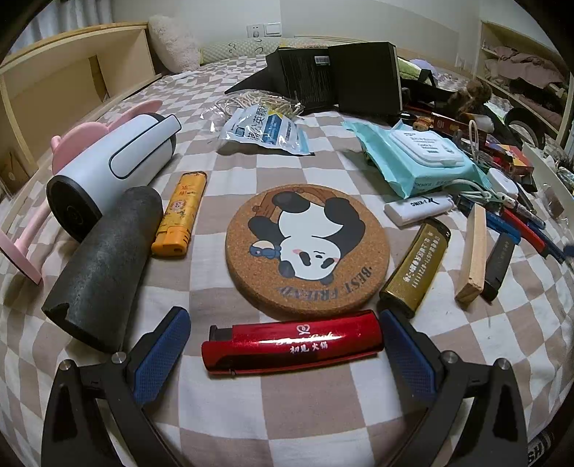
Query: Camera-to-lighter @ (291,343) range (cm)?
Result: about 8.0 cm
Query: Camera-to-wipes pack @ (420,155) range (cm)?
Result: about 15.6 cm
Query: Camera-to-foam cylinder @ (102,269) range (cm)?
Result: about 7.5 cm
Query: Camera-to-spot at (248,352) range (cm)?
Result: about 7.7 cm
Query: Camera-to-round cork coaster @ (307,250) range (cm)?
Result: about 11.6 cm
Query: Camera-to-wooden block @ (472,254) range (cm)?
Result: about 10.3 cm
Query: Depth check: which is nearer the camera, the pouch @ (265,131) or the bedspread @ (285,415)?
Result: the bedspread
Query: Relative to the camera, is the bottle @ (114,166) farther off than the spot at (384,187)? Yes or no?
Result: no
